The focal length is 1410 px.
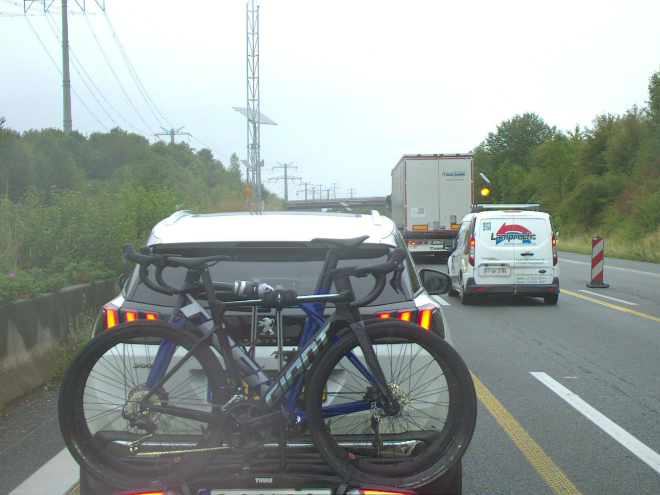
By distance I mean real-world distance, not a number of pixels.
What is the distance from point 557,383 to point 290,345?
809 centimetres

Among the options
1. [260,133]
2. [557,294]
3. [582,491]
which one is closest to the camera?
[582,491]

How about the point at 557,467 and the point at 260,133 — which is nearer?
the point at 557,467

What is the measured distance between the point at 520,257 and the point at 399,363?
63.8ft

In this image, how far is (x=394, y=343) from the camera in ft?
18.5

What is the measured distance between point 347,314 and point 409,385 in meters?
0.73

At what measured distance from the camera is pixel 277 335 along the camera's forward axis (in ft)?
20.1

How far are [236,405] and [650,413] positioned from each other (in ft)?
21.2

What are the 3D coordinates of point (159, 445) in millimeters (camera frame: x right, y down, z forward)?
(-663, 762, 5486)

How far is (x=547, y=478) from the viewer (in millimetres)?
8449

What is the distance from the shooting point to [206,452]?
237 inches

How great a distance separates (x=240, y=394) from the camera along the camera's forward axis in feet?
19.4

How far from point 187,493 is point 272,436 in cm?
41

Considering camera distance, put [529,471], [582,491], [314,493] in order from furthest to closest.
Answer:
[529,471], [582,491], [314,493]

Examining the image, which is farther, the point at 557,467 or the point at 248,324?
the point at 557,467

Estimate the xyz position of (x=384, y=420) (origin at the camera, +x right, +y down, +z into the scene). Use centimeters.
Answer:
(22, 69, 567)

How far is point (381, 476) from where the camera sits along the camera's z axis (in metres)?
5.98

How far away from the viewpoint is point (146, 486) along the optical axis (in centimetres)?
573

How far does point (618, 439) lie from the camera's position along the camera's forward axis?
10.0 m

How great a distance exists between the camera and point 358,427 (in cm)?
616

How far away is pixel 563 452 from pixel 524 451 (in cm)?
30

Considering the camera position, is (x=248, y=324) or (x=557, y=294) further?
(x=557, y=294)

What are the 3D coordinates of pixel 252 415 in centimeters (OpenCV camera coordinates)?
(-30, 66, 558)
